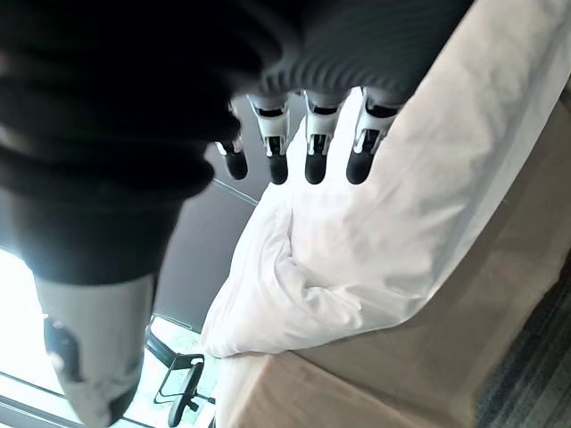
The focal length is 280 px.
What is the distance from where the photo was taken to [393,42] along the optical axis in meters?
0.069

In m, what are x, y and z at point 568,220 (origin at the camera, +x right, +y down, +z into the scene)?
(0.398, -0.009, 0.372)

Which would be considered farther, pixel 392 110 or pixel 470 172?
pixel 470 172

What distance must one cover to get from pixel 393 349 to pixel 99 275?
16.83 inches

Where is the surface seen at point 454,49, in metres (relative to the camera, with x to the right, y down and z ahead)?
(0.221, -0.216, 0.341)

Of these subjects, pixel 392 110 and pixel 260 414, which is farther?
pixel 260 414

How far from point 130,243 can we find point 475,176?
401 millimetres

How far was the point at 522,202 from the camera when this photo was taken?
0.371 meters

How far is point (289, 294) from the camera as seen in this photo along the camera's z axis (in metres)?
0.394

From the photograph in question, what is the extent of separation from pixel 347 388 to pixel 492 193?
325mm

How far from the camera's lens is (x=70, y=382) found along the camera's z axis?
0.079 metres

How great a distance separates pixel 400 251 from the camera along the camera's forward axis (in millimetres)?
352

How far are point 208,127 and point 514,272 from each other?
1.602 feet

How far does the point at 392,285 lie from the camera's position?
1.160ft

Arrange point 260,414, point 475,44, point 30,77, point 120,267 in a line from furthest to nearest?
1. point 260,414
2. point 475,44
3. point 120,267
4. point 30,77

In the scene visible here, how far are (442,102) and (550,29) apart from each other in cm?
15.3

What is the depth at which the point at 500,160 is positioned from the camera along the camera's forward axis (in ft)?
1.148

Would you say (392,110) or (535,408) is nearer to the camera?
(392,110)

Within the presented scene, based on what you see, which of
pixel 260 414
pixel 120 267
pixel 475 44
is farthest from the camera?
pixel 260 414

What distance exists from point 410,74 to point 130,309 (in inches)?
4.03

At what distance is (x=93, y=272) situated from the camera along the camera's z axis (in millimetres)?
66

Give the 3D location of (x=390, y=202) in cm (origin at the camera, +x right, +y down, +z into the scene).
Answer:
(14.9, -3.1, 35.3)

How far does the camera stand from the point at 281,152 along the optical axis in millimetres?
166
